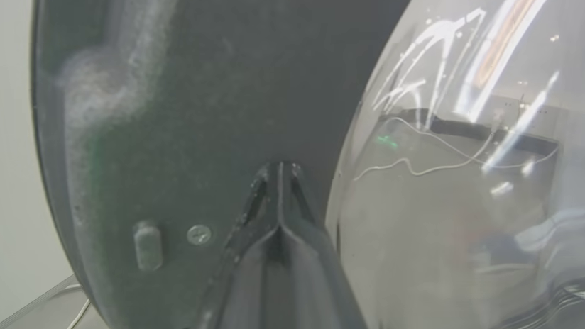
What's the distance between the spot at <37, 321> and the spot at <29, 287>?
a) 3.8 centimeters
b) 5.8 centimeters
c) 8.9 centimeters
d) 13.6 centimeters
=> d
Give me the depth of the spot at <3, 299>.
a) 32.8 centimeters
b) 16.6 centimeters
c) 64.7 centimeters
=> c
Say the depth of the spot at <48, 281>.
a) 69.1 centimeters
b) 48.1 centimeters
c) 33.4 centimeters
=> a
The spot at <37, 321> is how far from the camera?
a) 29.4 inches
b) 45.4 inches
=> a
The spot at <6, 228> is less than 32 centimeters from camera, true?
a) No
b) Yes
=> a
